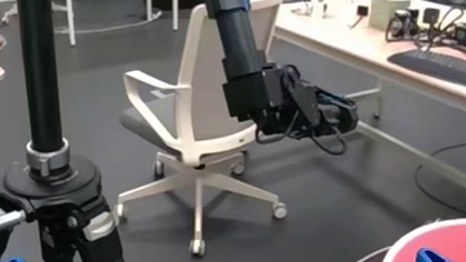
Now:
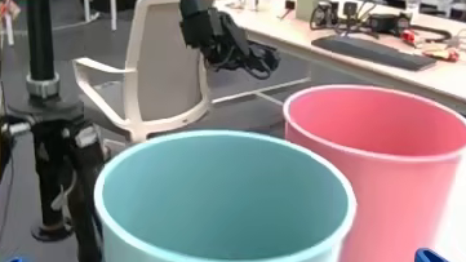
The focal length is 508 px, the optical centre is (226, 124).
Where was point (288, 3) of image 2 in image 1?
[360, 8]
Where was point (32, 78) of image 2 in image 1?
[34, 147]
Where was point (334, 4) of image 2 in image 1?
[414, 12]
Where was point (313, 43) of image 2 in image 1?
[389, 59]
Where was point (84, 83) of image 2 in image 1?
[134, 96]
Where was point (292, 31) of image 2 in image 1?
[365, 42]
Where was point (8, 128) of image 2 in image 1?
out of view
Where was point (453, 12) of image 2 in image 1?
out of view
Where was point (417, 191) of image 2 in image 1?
out of view
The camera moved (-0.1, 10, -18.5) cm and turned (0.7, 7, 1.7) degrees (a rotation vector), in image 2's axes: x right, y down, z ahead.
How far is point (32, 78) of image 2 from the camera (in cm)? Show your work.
Match in image 1: (34, 147)
Lens distortion: small
With the camera's turn undone = (34, 147) rotated by (-0.7, -7, -1.7) degrees = (-40, 162)
Parallax in y = 162 - 78 = 84 px
Pixels from centre = 162 - 124 = 38 px
Depth = (focal length · move down - pixels from centre · move ahead) / parallax = (508 · 10 - 38 · (-18.5)) / 84 = (5080 - (-703)) / 84 = 5783 / 84 = 68.8 cm
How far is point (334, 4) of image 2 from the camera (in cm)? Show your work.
Match in image 1: (414, 12)
Lens distortion: small
With the camera's turn undone = (414, 12) rotated by (-0.7, -7, -1.7) degrees = (343, 18)
Parallax in y = 18 - 4 = 14 px
Pixels from centre = 18 - 124 = -106 px
Depth = (focal length · move down - pixels from centre · move ahead) / parallax = (508 · 10 - (-106) · (-18.5)) / 14 = (5080 - 1961) / 14 = 3119 / 14 = 222.8 cm
